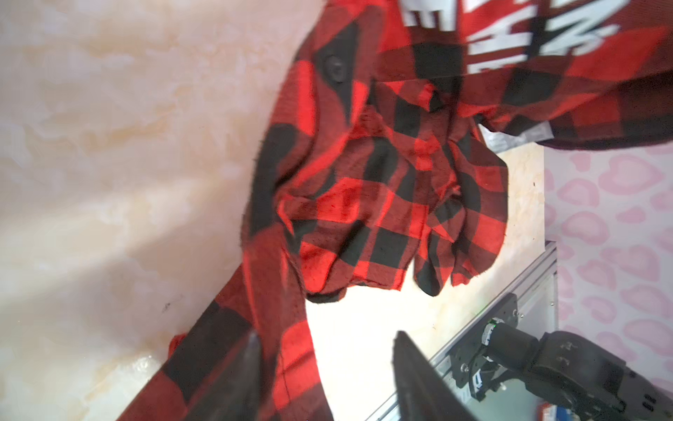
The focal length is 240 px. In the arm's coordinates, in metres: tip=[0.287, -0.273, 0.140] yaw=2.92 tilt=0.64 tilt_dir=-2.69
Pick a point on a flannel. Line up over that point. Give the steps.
Flannel: pixel (379, 185)
Where the gripper would land: (249, 260)
Error right in the image ≈ 0.120 m
Error up in the image ≈ 0.063 m
Image right, in the arm's axes = (cos(yaw), sin(yaw)) = (cos(2.92), sin(2.92)) = (-0.976, 0.220)
Image up, in the arm's axes = (-sin(yaw), cos(yaw)) = (-0.220, -0.976)
Move = error right * image right + error up * image up = 0.120 * (-0.976, 0.220) + 0.063 * (-0.220, -0.976) = (-0.131, -0.035) m
New position = tip + move = (0.287, -0.273) + (-0.131, -0.035) = (0.156, -0.308) m
Distance to move = sqrt((-0.131)^2 + (-0.035)^2) = 0.136 m
Lined up already (within 0.02 m)? 0.136 >= 0.02, so no
